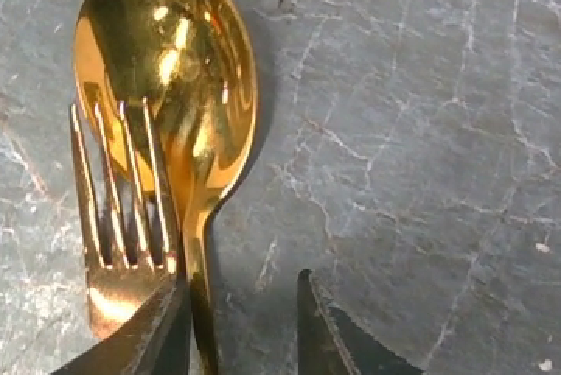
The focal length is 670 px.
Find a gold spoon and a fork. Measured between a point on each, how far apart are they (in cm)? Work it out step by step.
Gold spoon: pixel (163, 50), depth: about 15.1 cm
Fork: pixel (131, 252), depth: about 15.6 cm
Offset across the image: about 4.6 cm
Depth offset = 15.6 - 15.1 = 0.5 cm
Distance = sqrt(offset across the image^2 + depth offset^2) = sqrt(4.6^2 + 0.5^2) = 4.6 cm
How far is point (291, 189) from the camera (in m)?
0.155
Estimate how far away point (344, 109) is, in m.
0.153
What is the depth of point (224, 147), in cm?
15.1
